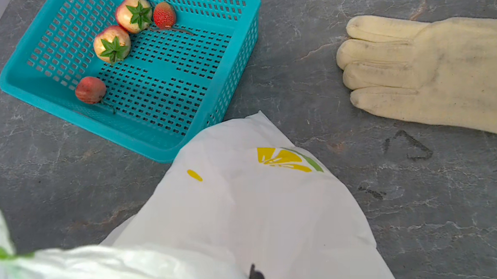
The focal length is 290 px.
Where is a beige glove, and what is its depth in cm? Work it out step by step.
Position in the image: (492, 75)
Edges: (461, 126), (473, 19)
Apparent size = sqrt((473 - 461)**2 + (126 - 19)**2) = 108 px
Actual size ~ 12.8 cm
Depth = focal length * actual size / apparent size = 290 * 12.8 / 108 = 34.4 cm
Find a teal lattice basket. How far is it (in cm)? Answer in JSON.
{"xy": [170, 89], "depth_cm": 45.3}
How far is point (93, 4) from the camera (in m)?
0.502
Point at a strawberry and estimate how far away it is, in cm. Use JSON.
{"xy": [164, 13], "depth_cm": 47.7}
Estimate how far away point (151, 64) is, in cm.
48.4
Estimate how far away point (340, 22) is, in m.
0.411
